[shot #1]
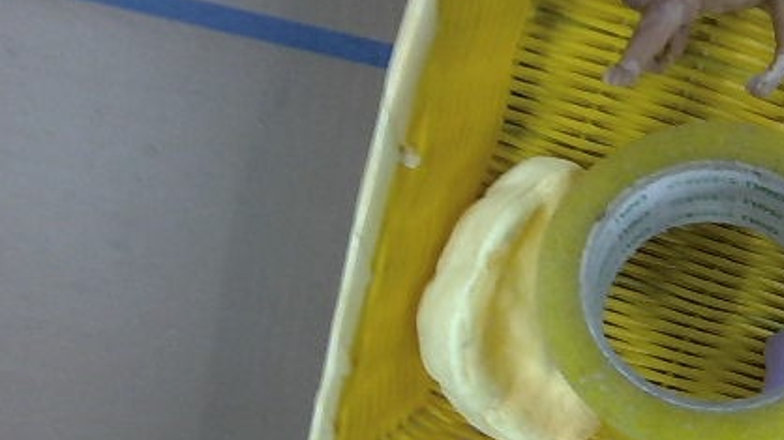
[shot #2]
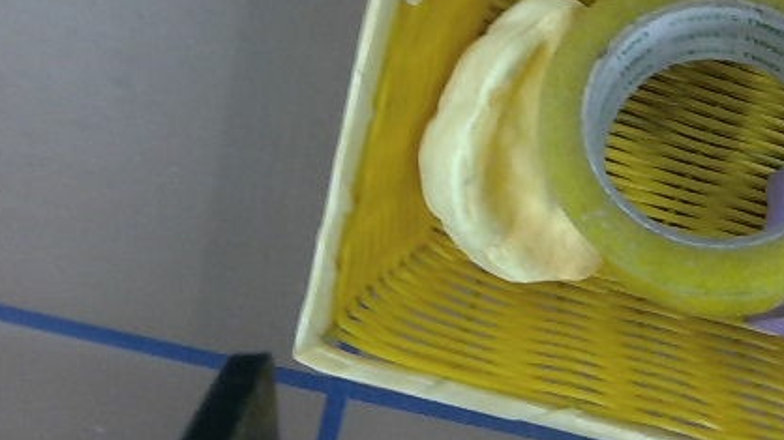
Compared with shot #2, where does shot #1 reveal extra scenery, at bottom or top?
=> top
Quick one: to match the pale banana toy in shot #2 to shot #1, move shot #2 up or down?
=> down
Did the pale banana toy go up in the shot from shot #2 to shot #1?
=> no
